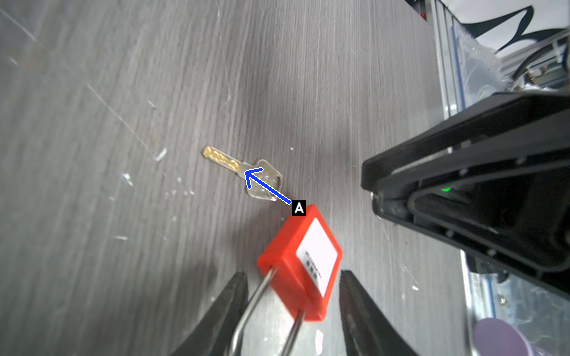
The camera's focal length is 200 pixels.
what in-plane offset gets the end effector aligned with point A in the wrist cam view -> left by 2.7 centimetres; up by 3.0 centimetres
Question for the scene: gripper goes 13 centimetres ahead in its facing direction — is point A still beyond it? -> no
